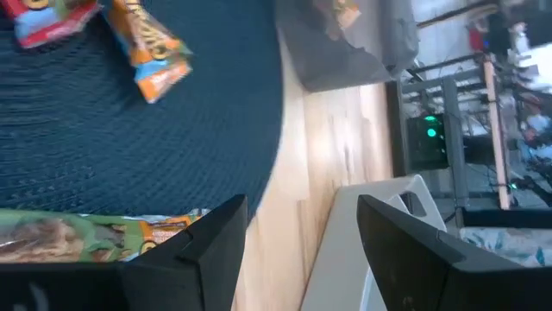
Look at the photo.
> With depth held fixed, what translation aligns the gripper with the orange bar near (147, 47)?
1: 7.5 centimetres left / 5.9 centimetres down 2: 7.5 centimetres right / 5.9 centimetres down 3: 7.5 centimetres right / 5.9 centimetres up 4: 7.5 centimetres left / 5.9 centimetres up
4
> Is the green bar near (78, 235) leftwards compared to the claw?
1: Yes 2: No
1
> At what distance from the camera does the green bar near (78, 235) appear?
1: 27.2 centimetres 2: 42.3 centimetres 3: 17.5 centimetres 4: 11.3 centimetres
4
> Tell me the along-axis distance from the gripper's tips to the orange bar near (147, 47).
1: 5.5 centimetres 2: 2.7 centimetres
1
> up or down in the cam view to aim at the green bar near (78, 235)
1: up 2: down
2
